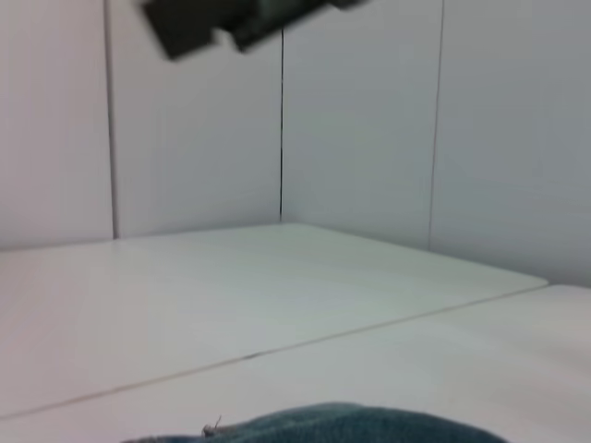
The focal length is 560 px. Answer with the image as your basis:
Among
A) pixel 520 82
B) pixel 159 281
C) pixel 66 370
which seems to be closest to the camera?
pixel 66 370

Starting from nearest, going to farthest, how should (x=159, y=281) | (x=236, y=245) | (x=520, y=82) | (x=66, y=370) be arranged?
(x=66, y=370)
(x=159, y=281)
(x=520, y=82)
(x=236, y=245)

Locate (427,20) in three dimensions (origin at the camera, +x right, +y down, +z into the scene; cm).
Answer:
(22.3, -33.2, 92.0)

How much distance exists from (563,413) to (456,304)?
0.786 ft

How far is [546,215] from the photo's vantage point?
0.783m

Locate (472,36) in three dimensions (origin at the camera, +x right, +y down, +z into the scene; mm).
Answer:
(276, -286, 858)

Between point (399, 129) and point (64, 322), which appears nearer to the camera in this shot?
point (64, 322)

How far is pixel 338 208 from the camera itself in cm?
110.2

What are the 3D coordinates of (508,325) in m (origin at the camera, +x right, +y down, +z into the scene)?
(0.206, 0.095, 0.533)

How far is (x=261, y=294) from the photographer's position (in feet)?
2.094

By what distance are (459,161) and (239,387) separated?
0.612 meters

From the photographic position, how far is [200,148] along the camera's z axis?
1.066 meters

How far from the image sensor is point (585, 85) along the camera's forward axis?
0.733 meters

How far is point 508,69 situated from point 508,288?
341 millimetres

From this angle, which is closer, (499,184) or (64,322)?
(64,322)

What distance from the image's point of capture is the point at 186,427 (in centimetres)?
34.8

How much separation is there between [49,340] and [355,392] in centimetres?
28.1

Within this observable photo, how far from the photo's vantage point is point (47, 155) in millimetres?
903

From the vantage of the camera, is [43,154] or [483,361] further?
[43,154]

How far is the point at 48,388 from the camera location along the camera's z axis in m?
0.405

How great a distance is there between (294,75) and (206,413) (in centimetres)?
90.6

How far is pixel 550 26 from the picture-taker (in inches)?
30.07

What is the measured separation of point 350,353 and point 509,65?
1.816 ft
